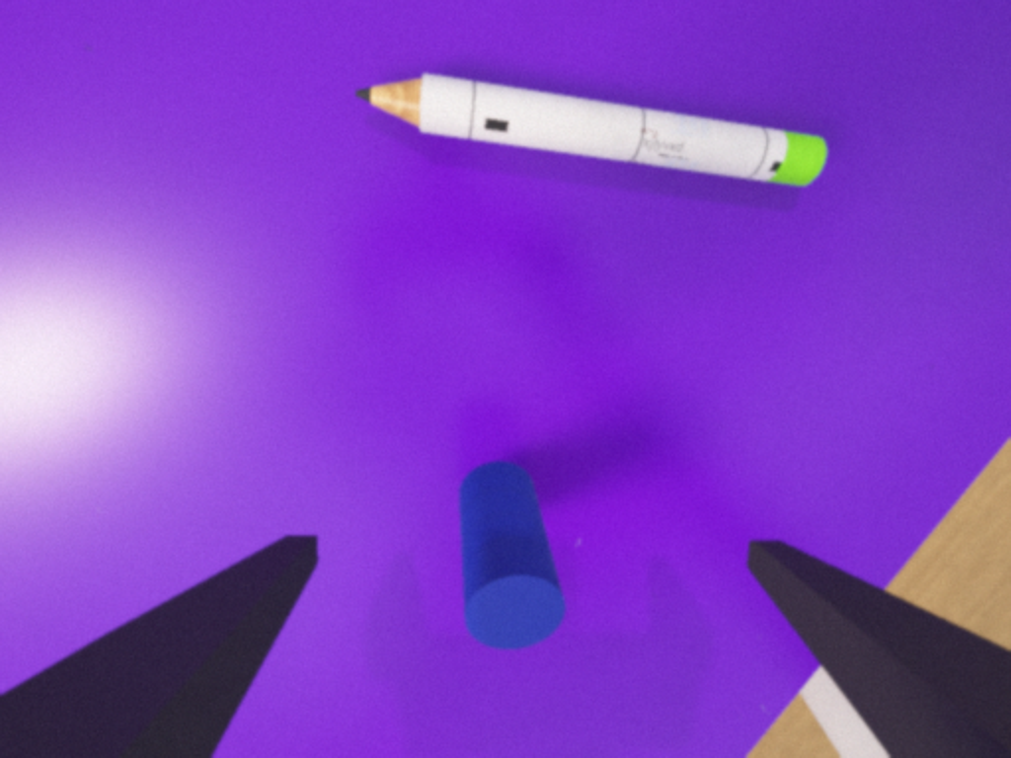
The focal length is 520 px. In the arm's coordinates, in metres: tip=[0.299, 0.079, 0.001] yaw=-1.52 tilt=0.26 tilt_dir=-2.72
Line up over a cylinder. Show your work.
Cylinder: at (506, 559)
Spot straight below the gripper: (498, 391)
Gap right in the picture ≈ -0.003 m
Gap up in the picture ≈ -0.033 m
Picture right, in the arm's axes = (cos(yaw), sin(yaw)) = (cos(-1.52), sin(-1.52)) = (0.051, -0.999)
Picture up, in the arm's axes = (-sin(yaw), cos(yaw)) = (0.999, 0.051)
Move = gap right * picture right + gap up * picture up = -0.003 * (0.051, -0.999) + (-0.033) * (0.999, 0.051) = (-0.033, 0.001) m
New position = tip + move = (0.299, 0.079) + (-0.033, 0.001) = (0.266, 0.080) m
Length of the move = sqrt((-0.033)^2 + 0.001^2) = 0.033 m
Already lined up (within 0.02 m)? 0.033 >= 0.02, so no
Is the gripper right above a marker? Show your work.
Marker: at (599, 129)
Spot straight below the gripper: (498, 391)
Gap right in the picture ≈ 0.028 m
Gap up in the picture ≈ 0.093 m
Picture right, in the arm's axes = (cos(yaw), sin(yaw)) = (cos(-1.52), sin(-1.52)) = (0.051, -0.999)
Picture up, in the arm's axes = (-sin(yaw), cos(yaw)) = (0.999, 0.051)
Move = gap right * picture right + gap up * picture up = 0.028 * (0.051, -0.999) + 0.093 * (0.999, 0.051) = (0.094, -0.023) m
New position = tip + move = (0.299, 0.079) + (0.094, -0.023) = (0.393, 0.056) m
Length of the move = sqrt(0.094^2 + (-0.023)^2) = 0.097 m
Lined up (within 0.02 m)? 0.097 >= 0.02, so no
